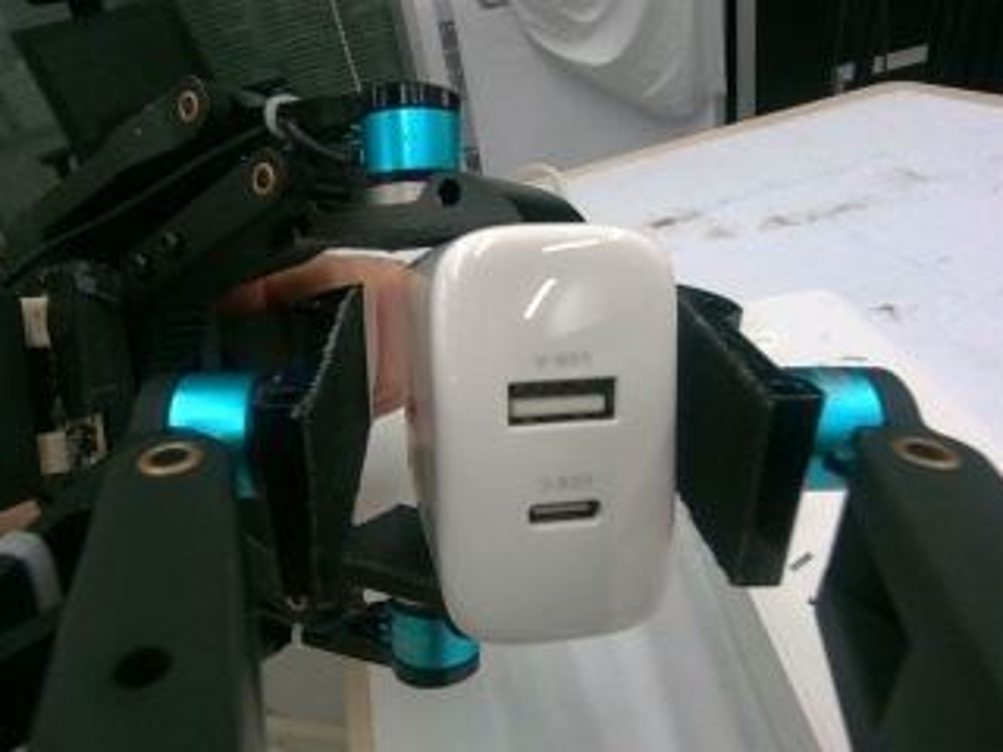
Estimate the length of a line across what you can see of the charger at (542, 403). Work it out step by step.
Real span ≈ 4.8 cm
Opposite edges: (542, 227), (542, 640)
Span in pixels = 640 − 227 = 413 px
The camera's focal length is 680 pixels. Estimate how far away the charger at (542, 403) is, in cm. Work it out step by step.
Depth = focal length × real span ÷ span in pixels = 680 × 4.8 ÷ 413 = 7.9 cm
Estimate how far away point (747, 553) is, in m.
0.080
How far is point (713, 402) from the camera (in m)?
0.082
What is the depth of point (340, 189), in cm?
11.1
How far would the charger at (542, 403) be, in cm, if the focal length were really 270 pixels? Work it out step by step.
Depth = focal length × real span ÷ span in pixels = 270 × 4.8 ÷ 413 = 3.1 cm
